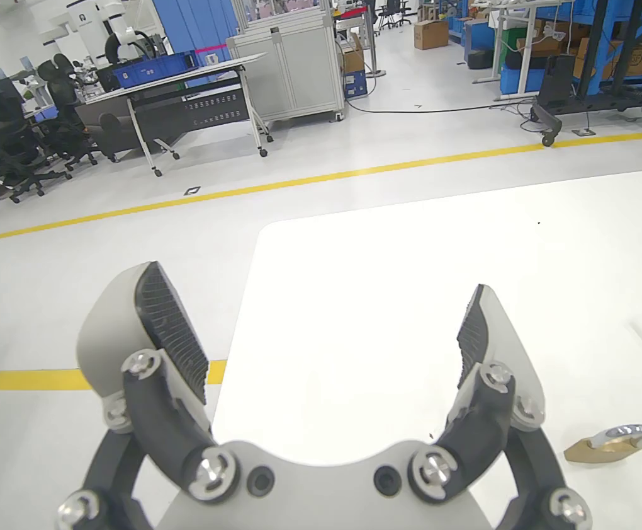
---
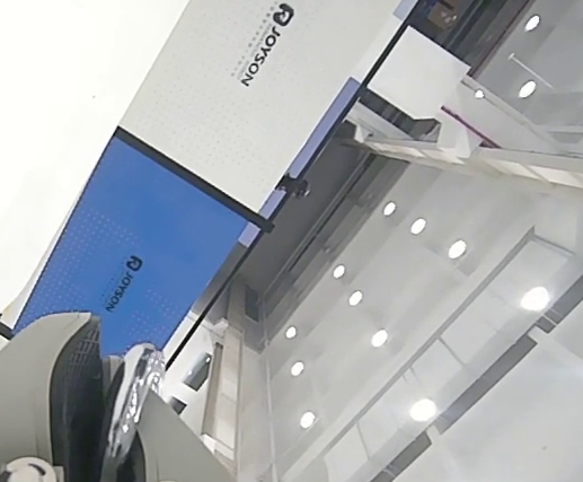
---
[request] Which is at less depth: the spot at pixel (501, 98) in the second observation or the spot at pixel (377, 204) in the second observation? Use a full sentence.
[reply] The spot at pixel (501, 98) in the second observation and the spot at pixel (377, 204) in the second observation differ in depth, and the closer of them is the spot at pixel (501, 98) in the second observation.
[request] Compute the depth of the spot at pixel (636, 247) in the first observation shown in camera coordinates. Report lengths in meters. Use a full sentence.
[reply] The z-distance from the camera to the spot at pixel (636, 247) in the first observation shown is 0.34 m.
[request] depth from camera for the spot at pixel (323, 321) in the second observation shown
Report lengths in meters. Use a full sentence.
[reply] In camera coordinates, the spot at pixel (323, 321) in the second observation shown has a depth of 10.95 m.
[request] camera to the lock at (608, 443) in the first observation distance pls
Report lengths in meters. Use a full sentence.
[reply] The lock at (608, 443) in the first observation appears at a camera distance of 0.19 m.
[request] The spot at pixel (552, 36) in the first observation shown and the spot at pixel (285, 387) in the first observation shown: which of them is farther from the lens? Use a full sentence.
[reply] Of the spot at pixel (552, 36) in the first observation shown and the spot at pixel (285, 387) in the first observation shown, the one with the larger depth is the spot at pixel (552, 36) in the first observation shown.
